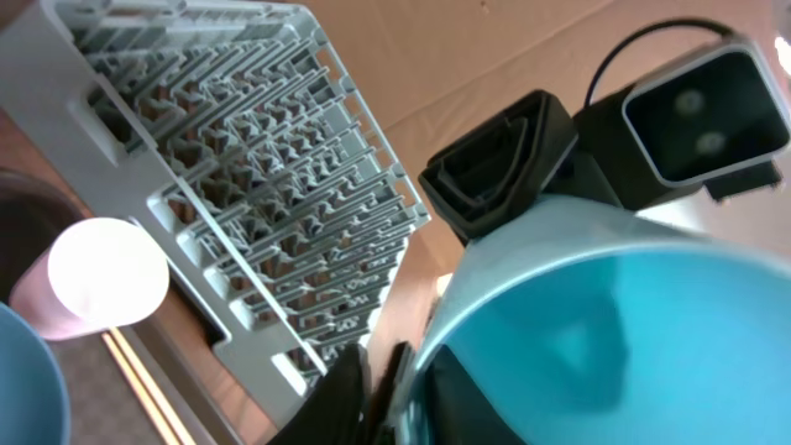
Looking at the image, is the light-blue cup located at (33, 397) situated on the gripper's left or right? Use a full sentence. To line up with the light-blue cup located at (33, 397), the gripper must shift left.
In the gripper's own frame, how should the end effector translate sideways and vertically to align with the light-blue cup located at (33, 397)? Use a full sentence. Aligning the claw with the light-blue cup located at (33, 397) in gripper coordinates takes 23.3 centimetres left and 14.1 centimetres down.
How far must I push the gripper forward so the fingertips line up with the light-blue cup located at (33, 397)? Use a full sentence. The forward offset of the light-blue cup located at (33, 397) from the gripper's fingertips along the tool axis is 10.8 centimetres.
